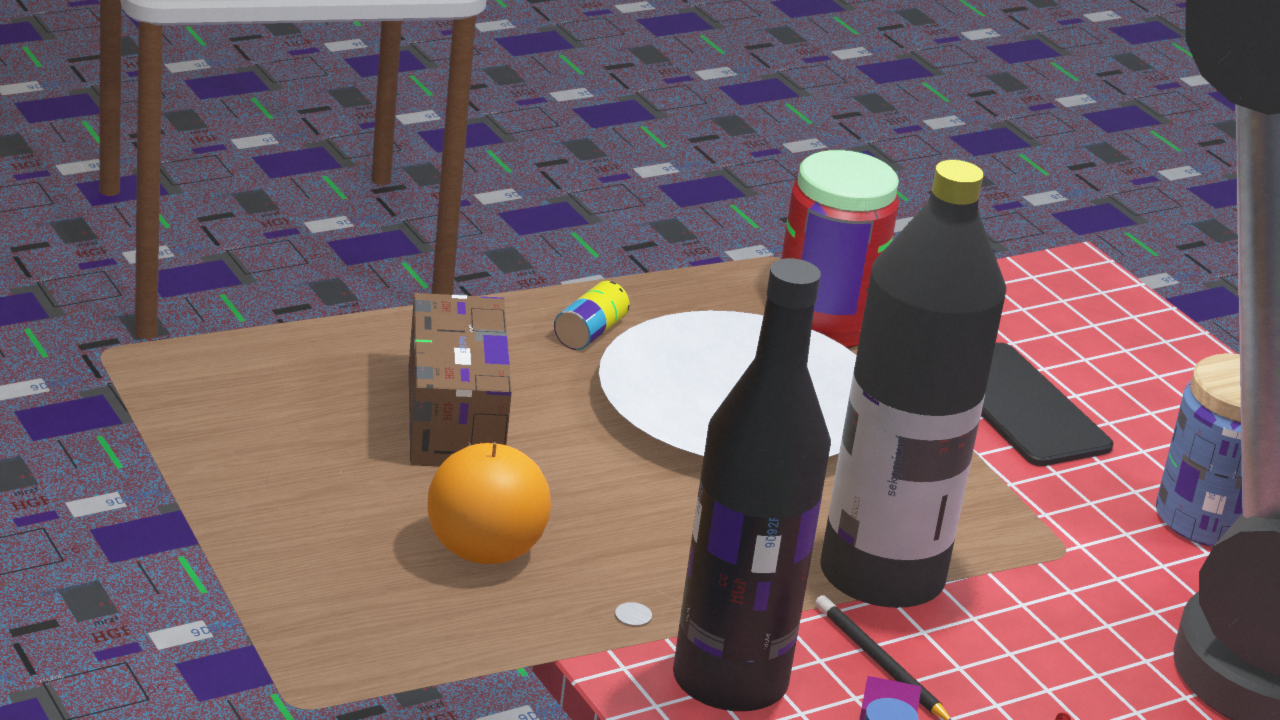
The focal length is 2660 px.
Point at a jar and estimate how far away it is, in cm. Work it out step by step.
Position in the image: (841, 233)
Endpoints: (820, 333), (853, 152)
Apparent span = √((853 - 820)² + (333 - 152)²) = 184 px
True span ≈ 14.3 cm
Distance from the camera = focal length × true span / apparent span = 2660 × 14.3 / 184 = 206.7 cm
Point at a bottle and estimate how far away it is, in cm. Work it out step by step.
Position in the image: (756, 513)
Endpoints: (701, 474), (821, 494)
Apparent span = √((821 - 701)² + (494 - 474)²) = 122 px
True span ≈ 7.4 cm
Distance from the camera = focal length × true span / apparent span = 2660 × 7.4 / 122 = 161.3 cm
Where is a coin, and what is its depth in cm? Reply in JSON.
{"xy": [633, 614], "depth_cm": 176.4}
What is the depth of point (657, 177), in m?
3.87
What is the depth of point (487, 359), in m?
1.90
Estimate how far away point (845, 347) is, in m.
2.06
